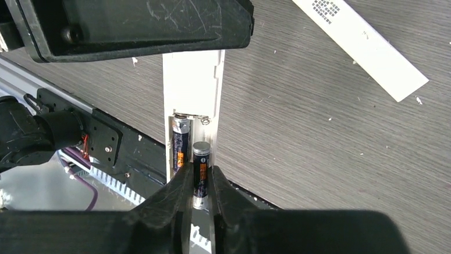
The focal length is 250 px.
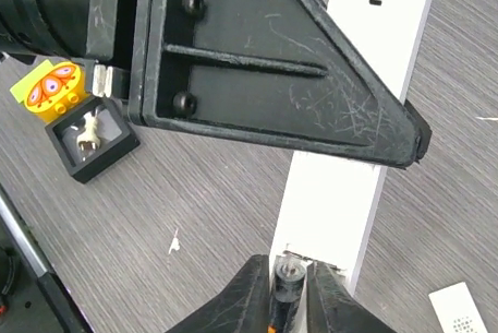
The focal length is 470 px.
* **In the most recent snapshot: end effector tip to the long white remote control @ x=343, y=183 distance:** 0.03 meters.
